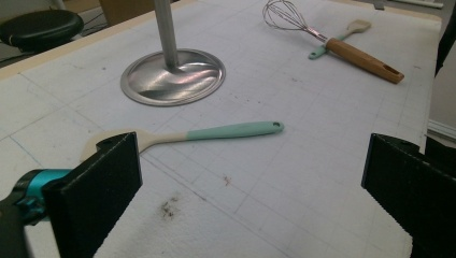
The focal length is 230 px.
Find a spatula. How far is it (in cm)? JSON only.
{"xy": [255, 128], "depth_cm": 25.3}
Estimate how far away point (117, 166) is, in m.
0.08
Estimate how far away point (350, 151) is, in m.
0.24
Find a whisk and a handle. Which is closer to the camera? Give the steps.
Whisk: pixel (282, 17), depth ≈ 49.2 cm
Handle: pixel (365, 61), depth ≈ 33.9 cm
Comparison: 33.9 < 49.2
Closer to the camera: handle
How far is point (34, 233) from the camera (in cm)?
18.0
